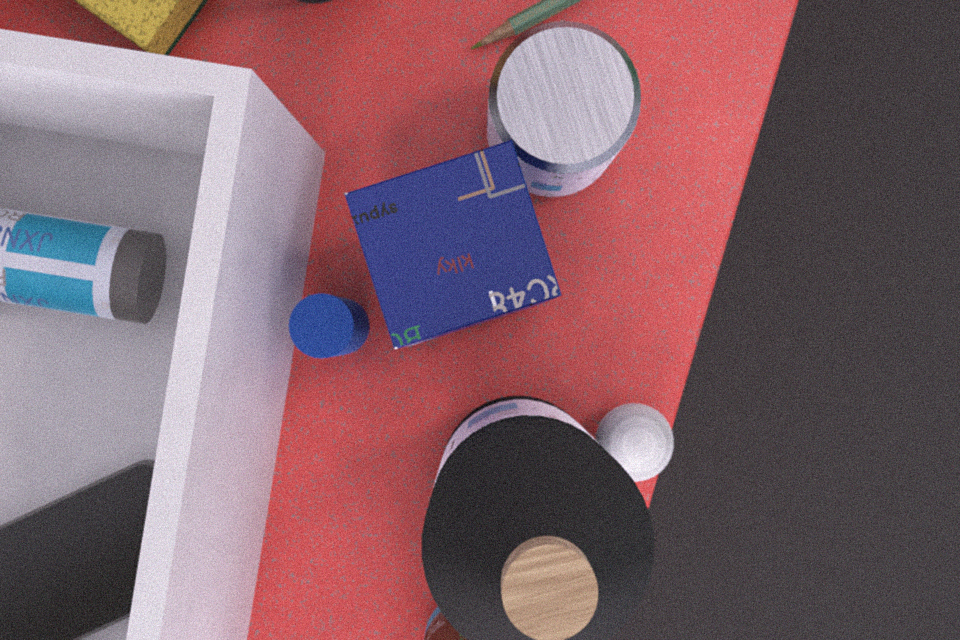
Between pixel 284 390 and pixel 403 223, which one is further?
pixel 284 390

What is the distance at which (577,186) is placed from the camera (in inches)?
25.30

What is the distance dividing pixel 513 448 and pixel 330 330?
7.19 inches

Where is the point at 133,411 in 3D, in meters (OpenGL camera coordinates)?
(-0.198, -0.052, -0.678)

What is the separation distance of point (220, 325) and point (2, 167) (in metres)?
0.275

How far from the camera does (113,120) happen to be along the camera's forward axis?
587mm

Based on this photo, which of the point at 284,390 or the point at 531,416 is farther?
the point at 284,390

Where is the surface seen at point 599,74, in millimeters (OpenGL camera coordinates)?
(57, 118, -572)

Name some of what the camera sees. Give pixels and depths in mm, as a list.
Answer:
- box [453,245]: 493 mm
- can [563,104]: 572 mm

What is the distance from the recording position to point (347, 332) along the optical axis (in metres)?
0.594

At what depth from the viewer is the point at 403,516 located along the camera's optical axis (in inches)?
26.77

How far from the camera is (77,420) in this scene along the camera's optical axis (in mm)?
678

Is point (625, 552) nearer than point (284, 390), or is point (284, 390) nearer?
point (625, 552)

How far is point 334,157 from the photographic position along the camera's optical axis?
0.682 metres

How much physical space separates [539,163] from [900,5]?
90.6 cm

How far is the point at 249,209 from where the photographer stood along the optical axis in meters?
0.499

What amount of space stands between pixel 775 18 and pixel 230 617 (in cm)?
44.8

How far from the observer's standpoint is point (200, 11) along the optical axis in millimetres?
682
